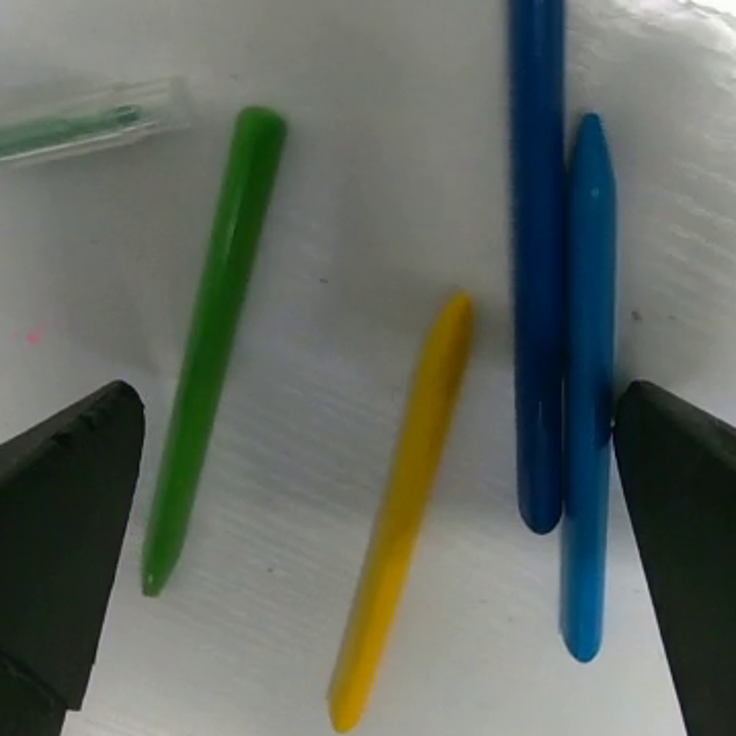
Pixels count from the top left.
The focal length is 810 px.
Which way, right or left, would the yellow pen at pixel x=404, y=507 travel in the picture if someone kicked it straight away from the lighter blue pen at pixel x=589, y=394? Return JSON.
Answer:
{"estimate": "left"}
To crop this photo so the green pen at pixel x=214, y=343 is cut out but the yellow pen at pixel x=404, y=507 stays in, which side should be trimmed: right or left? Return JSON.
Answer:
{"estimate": "left"}
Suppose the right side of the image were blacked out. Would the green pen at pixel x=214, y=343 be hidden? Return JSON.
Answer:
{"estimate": "no"}
